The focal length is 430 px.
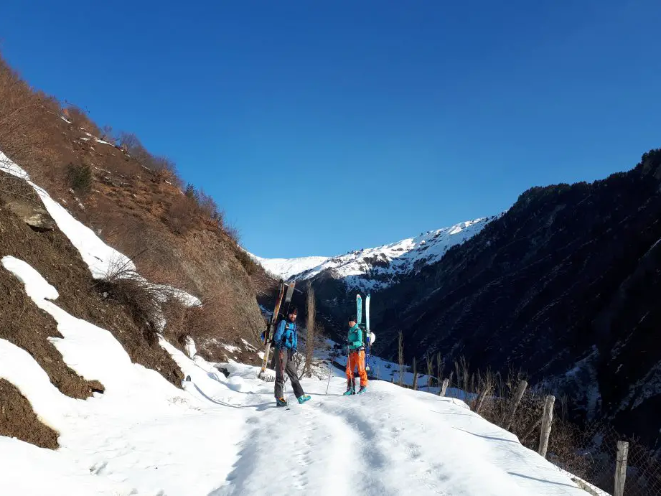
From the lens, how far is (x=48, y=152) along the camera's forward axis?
58.0 ft

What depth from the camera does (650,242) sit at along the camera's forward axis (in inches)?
1515

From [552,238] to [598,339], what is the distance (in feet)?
158

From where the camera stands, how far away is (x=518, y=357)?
153ft

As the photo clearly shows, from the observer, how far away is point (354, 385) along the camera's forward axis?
36.5 feet

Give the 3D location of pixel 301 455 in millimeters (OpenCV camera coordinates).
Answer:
(-390, 2819, 5882)

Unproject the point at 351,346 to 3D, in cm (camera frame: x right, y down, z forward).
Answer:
(53, 250, 1101)

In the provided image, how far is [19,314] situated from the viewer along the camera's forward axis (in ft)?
20.8

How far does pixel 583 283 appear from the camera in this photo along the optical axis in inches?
1904

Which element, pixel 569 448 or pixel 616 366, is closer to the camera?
pixel 569 448

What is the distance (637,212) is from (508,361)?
23.4m

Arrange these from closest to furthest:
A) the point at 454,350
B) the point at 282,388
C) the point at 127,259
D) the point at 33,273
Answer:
the point at 33,273
the point at 282,388
the point at 127,259
the point at 454,350

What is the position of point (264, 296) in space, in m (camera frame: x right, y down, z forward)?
(-8.08, 5.98, 52.97)

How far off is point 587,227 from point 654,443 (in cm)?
5560

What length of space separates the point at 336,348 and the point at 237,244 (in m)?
25.4

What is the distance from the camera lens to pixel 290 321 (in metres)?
9.71

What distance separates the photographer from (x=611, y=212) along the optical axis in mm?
62906

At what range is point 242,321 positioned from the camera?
24.1 metres

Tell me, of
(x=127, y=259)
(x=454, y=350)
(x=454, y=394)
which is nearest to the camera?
(x=127, y=259)

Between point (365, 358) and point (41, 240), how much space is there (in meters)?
8.79

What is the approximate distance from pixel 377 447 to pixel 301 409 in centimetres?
286

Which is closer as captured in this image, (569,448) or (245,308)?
(569,448)
